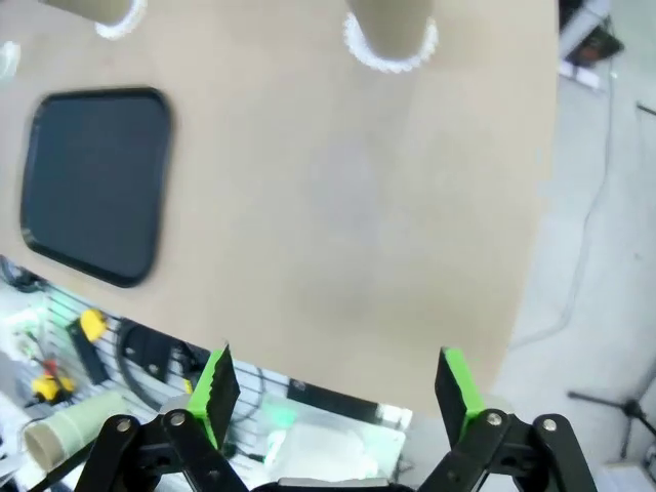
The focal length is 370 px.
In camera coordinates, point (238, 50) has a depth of 0.382 meters.
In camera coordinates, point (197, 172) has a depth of 0.411 meters.
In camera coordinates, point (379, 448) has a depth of 0.550 meters.
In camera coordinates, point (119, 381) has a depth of 0.668 meters.
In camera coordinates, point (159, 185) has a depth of 0.416 meters.
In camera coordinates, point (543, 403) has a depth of 1.218 meters.
